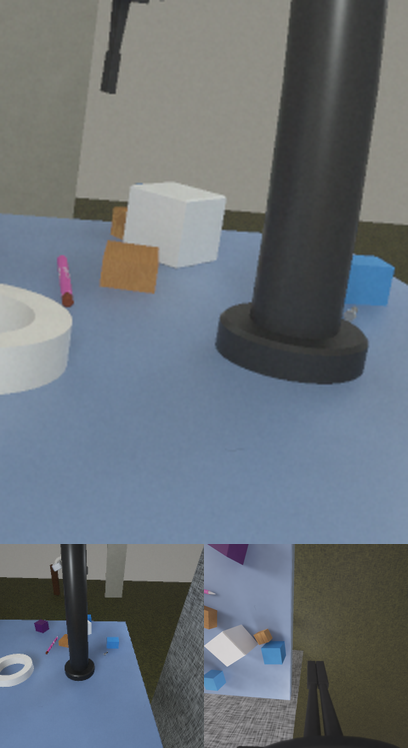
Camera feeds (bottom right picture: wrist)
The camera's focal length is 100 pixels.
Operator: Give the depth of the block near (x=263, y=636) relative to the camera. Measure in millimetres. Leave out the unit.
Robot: 204
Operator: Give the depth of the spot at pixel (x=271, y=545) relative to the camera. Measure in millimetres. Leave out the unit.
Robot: 162
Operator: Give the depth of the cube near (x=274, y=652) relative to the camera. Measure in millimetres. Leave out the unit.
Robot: 201
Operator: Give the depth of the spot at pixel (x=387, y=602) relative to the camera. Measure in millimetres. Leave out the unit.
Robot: 949
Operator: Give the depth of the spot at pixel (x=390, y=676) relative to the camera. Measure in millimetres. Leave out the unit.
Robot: 1309
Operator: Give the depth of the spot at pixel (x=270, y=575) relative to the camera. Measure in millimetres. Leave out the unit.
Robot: 179
